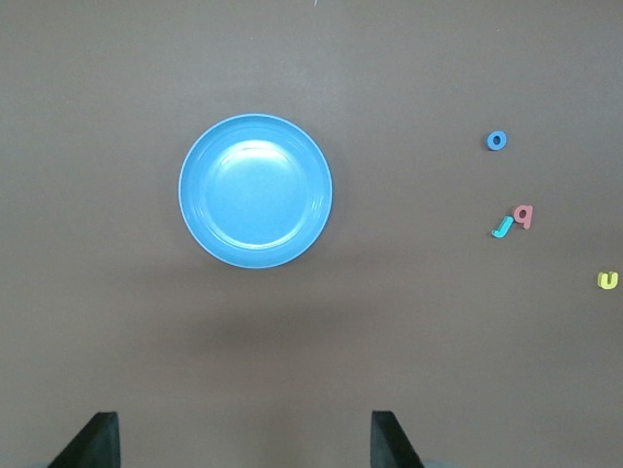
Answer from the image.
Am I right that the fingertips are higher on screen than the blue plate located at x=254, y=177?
no
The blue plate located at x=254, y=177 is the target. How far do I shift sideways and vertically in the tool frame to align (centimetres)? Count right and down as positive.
-2, -13
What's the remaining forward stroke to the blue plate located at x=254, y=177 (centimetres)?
41
